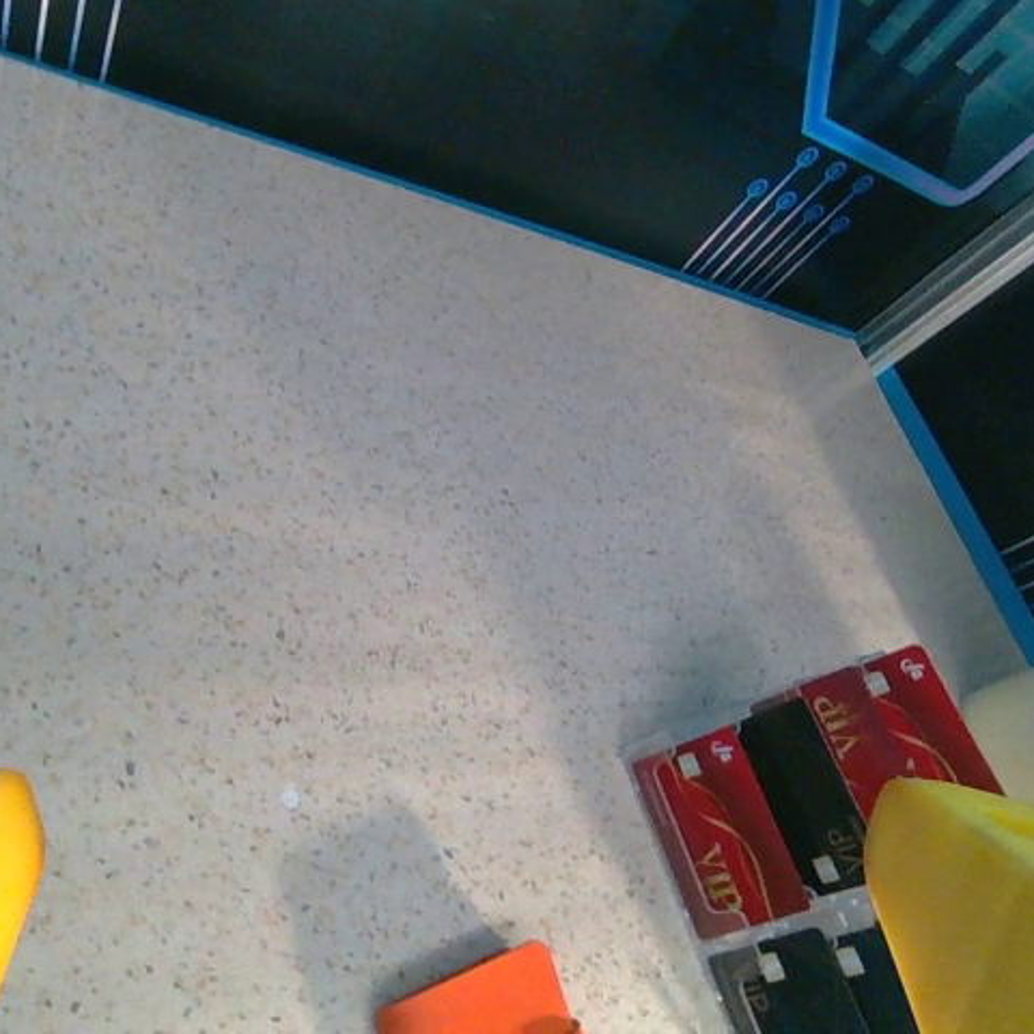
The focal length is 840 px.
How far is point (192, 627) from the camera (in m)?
0.352
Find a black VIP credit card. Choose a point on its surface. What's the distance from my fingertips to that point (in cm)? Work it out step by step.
Where the fingertips would meet: at (450, 823), depth ≈ 9.3 cm
Black VIP credit card: at (819, 819), depth ≈ 38.7 cm
Forward = object depth − fingertip depth = 38.7 − 9.3 = 29.4 cm
Right of the fingertips ≈ 17.5 cm
Down from the fingertips ≈ 10.7 cm
Distance = √(forward² + right² + down²) = √(29.4² + 17.5² + 10.7²) = 35.8 cm
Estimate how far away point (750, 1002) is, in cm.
37.5
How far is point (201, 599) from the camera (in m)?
0.361
